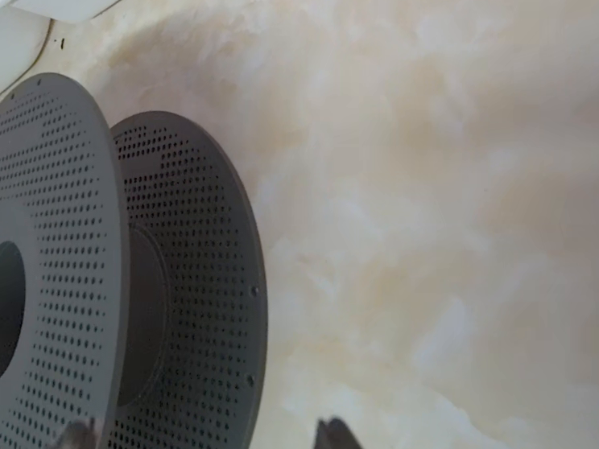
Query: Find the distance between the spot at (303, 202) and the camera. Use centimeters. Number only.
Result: 20.7
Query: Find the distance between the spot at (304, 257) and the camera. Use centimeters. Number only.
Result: 20.4
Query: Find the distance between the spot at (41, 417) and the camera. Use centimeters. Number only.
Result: 18.0
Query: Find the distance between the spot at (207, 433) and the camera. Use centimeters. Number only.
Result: 21.9
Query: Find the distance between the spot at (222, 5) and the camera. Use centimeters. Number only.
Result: 25.2
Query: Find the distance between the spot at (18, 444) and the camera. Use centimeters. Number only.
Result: 18.8
